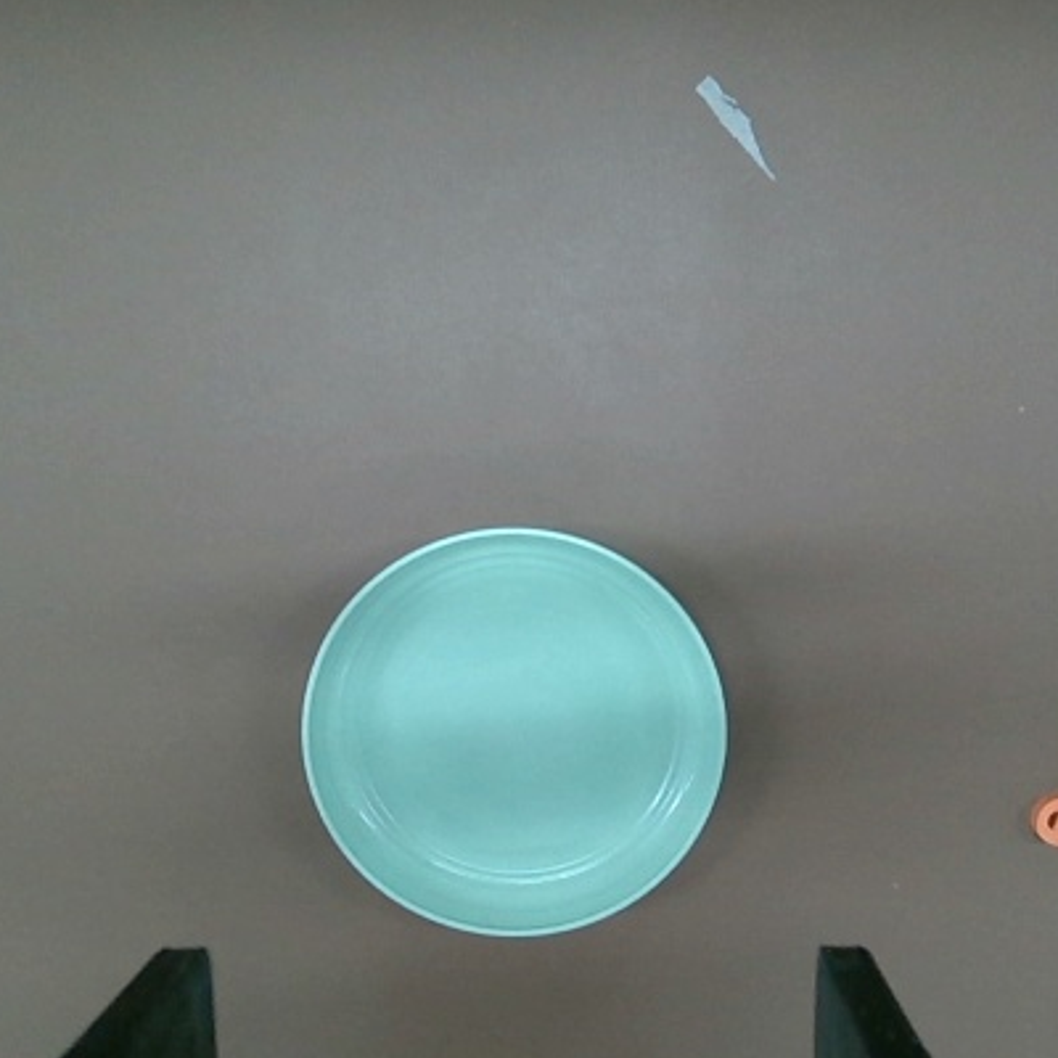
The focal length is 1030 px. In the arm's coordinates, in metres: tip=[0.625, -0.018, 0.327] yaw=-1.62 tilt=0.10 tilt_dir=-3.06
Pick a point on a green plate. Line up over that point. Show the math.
Green plate: pixel (517, 715)
Spot straight below the gripper: (551, 587)
Error right in the picture ≈ -0.018 m
Error up in the picture ≈ -0.064 m
Picture right, in the arm's axes = (cos(yaw), sin(yaw)) = (cos(-1.62), sin(-1.62)) = (-0.049, -0.999)
Picture up, in the arm's axes = (-sin(yaw), cos(yaw)) = (0.999, -0.049)
Move = error right * picture right + error up * picture up = -0.018 * (-0.049, -0.999) + (-0.064) * (0.999, -0.049) = (-0.063, 0.021) m
Goal = tip + move = (0.625, -0.018) + (-0.063, 0.021) = (0.562, 0.003) m
Length of the move = sqrt((-0.063)^2 + 0.021^2) = 0.066 m
Lined up before the move (within 0.02 m)? 0.066 >= 0.02, so no
